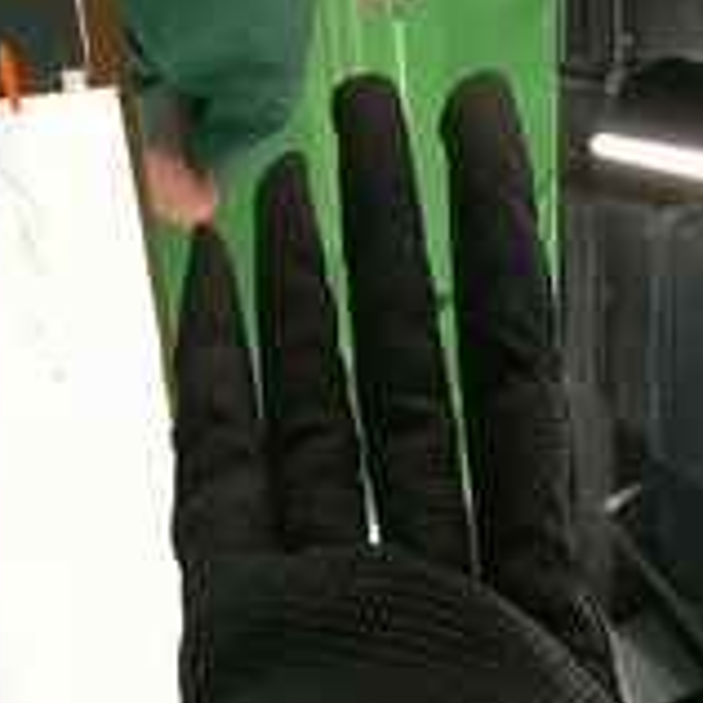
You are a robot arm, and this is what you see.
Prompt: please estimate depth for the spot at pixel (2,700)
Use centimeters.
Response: Approximately 20 centimeters

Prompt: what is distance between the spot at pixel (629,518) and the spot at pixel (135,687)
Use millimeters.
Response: Approximately 3079 millimeters

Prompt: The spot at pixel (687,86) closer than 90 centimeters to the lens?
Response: No

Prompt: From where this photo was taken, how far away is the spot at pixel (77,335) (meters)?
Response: Approximately 0.30 meters

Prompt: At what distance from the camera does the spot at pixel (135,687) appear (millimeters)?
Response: Approximately 331 millimeters

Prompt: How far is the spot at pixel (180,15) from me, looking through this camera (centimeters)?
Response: Approximately 83 centimeters

